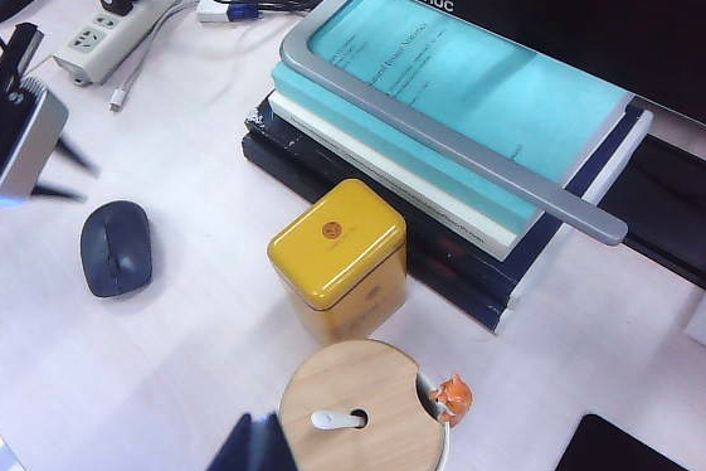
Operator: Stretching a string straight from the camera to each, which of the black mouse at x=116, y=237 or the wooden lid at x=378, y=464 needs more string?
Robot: The black mouse.
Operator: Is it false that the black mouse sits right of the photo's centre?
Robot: Yes.
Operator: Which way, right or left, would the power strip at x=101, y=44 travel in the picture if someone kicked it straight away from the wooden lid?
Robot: Left.
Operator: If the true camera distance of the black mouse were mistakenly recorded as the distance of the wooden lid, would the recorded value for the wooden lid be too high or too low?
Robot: Too high.
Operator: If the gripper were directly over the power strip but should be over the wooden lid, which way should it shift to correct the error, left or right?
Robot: Right.
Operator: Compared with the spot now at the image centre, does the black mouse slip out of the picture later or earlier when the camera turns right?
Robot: Earlier.
